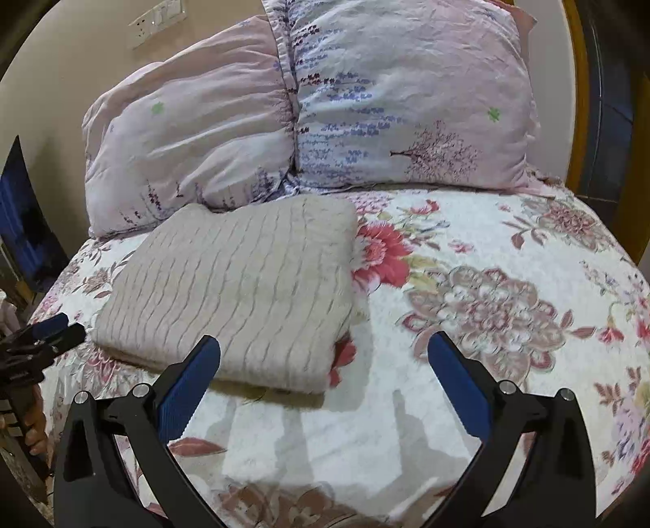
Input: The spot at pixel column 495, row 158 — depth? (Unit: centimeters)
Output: 29.0 centimeters.
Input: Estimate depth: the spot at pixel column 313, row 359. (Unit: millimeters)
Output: 121 millimeters.
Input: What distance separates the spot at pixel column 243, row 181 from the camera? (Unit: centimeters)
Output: 34.3 centimeters.
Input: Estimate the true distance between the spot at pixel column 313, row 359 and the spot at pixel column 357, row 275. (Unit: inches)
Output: 4.9 inches.
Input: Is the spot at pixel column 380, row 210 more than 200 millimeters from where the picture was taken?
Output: Yes.
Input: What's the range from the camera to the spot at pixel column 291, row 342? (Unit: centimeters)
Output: 13.2 centimeters.
